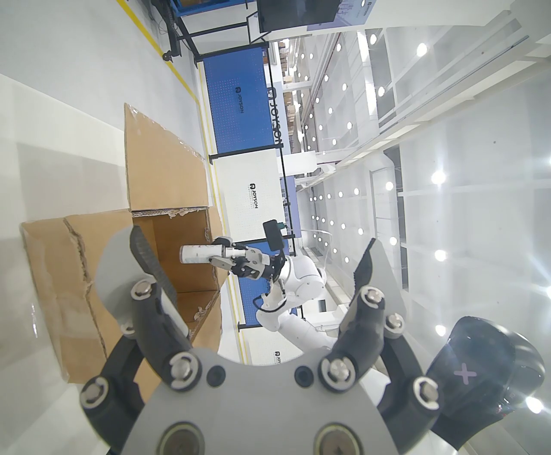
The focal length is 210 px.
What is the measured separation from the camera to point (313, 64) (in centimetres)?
565.5

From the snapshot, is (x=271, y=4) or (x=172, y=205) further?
(x=271, y=4)

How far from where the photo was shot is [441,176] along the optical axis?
3.558m

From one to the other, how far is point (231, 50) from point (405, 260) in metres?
5.269

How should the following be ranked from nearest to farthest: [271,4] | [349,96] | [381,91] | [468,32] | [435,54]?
1. [271,4]
2. [468,32]
3. [435,54]
4. [381,91]
5. [349,96]

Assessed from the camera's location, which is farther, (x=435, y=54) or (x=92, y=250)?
(x=435, y=54)

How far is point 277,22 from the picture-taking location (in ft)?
6.745

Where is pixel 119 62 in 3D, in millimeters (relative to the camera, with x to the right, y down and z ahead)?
(-1023, -1208, 1368)

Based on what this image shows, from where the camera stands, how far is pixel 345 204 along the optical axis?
6335 millimetres

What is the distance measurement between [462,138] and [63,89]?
4838 mm

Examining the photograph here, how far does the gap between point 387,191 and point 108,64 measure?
5430 millimetres

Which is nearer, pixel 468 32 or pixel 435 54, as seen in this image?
pixel 468 32

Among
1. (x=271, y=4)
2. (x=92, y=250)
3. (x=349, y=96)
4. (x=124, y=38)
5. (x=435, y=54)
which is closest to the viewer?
(x=92, y=250)

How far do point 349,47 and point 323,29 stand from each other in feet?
9.087

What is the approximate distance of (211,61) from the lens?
3052mm

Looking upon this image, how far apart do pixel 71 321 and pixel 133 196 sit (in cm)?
18.9

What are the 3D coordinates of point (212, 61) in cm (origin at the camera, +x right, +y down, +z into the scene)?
(-77.1, -260.4, 305.1)

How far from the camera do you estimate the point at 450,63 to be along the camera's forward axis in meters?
2.813

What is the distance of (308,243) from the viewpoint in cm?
736.7

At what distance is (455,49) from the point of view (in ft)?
8.922

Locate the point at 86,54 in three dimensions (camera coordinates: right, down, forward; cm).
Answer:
(-102.4, -102.5, 107.0)

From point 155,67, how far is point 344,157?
15.670 ft

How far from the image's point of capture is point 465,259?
331.2 cm
